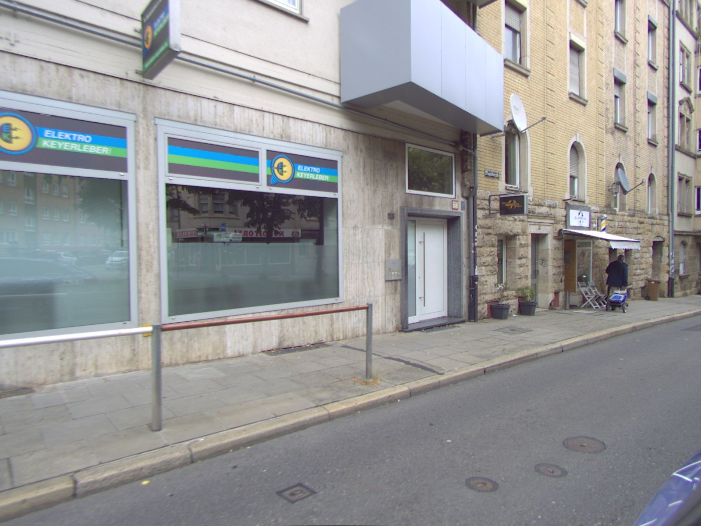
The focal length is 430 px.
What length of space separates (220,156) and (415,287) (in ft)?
16.9

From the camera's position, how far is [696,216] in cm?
2385

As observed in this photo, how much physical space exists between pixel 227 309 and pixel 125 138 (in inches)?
101

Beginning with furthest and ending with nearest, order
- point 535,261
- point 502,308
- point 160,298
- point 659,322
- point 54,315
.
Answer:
1. point 535,261
2. point 659,322
3. point 502,308
4. point 160,298
5. point 54,315

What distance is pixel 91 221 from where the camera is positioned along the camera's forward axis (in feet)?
18.2

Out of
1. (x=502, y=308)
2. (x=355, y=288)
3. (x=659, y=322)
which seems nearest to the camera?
(x=355, y=288)

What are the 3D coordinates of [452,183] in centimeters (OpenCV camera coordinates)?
(238, -180, 1023)

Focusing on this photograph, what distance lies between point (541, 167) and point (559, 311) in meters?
4.07

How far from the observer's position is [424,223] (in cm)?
988

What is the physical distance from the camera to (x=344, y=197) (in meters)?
7.87

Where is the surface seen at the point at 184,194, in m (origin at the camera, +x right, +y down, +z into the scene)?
(-4.40, -1.74, 11.35)

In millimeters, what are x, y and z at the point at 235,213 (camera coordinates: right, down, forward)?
(-3307, -1376, 12404)

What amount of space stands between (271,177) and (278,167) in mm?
210

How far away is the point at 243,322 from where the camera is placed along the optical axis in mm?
6534

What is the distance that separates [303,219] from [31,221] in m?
5.51

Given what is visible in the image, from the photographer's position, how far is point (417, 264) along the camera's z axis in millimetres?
9703

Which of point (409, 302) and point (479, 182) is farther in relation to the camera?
point (479, 182)

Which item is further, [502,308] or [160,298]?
[502,308]

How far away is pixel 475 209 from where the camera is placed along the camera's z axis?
34.3 feet

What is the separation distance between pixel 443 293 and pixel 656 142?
53.4 ft

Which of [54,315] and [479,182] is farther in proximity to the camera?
[479,182]

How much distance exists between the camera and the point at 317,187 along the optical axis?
746 cm

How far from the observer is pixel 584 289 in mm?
14958
